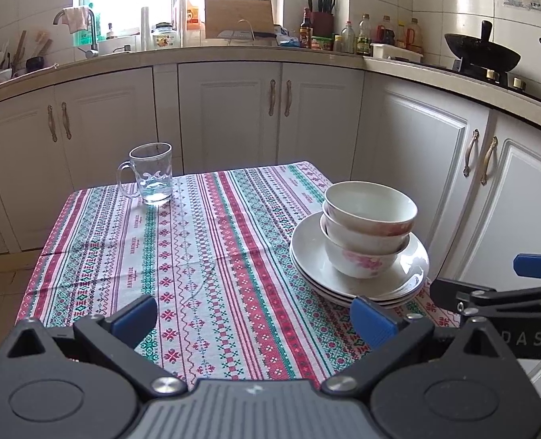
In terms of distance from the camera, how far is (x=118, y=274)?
360mm

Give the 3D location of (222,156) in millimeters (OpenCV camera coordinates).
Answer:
(-185, -247, 1125)

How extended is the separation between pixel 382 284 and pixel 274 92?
2.995ft

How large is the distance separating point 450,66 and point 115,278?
5.180 ft

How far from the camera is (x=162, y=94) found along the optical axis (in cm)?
92.3

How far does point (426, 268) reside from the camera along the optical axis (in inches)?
12.82

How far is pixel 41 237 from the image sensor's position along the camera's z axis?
101.3 cm

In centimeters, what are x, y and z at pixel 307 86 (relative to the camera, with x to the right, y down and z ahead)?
(15.0, -51.8, 107.1)

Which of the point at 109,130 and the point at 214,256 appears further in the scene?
the point at 109,130

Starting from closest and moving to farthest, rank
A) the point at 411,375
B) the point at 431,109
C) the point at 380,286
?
the point at 411,375, the point at 380,286, the point at 431,109

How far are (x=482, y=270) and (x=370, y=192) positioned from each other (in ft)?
2.108

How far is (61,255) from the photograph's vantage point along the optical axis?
0.379 m

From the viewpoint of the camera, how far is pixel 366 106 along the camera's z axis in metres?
1.143

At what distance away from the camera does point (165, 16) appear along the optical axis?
1.118 metres

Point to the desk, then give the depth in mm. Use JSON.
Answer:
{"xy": [194, 263], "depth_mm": 390}

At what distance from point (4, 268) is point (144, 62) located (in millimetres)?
1165

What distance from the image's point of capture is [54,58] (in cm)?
101.1

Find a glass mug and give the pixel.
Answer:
[150,177]

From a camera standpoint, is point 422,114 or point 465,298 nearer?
point 465,298
